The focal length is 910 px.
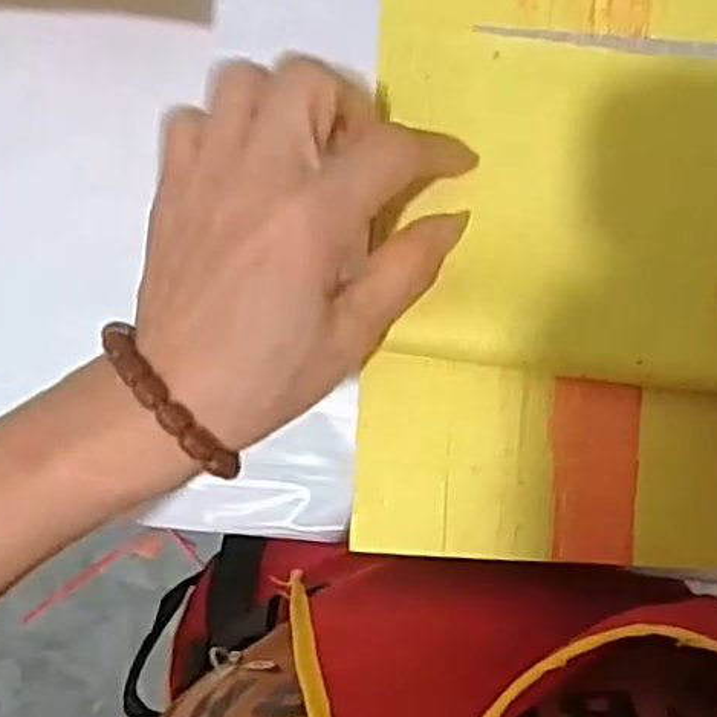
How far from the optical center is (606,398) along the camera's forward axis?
0.30m

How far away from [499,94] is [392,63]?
38 mm

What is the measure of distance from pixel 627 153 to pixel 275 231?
4.89 inches

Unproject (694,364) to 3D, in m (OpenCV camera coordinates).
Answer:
(0.111, 0.002, 0.288)

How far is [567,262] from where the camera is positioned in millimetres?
300

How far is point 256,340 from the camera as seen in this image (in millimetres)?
261

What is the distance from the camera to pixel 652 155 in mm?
300

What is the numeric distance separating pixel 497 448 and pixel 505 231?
0.240 feet

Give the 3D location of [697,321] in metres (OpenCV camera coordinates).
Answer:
(0.113, -0.012, 0.291)

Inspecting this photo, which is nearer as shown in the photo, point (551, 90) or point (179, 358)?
point (179, 358)

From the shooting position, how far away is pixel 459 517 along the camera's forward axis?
0.30 meters

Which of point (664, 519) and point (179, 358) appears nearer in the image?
point (179, 358)

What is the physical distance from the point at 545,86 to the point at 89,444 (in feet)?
0.61

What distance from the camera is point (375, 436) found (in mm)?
310

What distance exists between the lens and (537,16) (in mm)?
320

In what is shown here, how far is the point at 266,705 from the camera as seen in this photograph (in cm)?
23.2

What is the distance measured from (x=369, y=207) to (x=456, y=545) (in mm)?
117

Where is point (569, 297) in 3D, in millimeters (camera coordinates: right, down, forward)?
(71, -20, 298)

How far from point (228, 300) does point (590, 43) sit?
0.514ft

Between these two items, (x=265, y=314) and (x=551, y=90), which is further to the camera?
(x=551, y=90)

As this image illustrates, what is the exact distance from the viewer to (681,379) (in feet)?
0.95
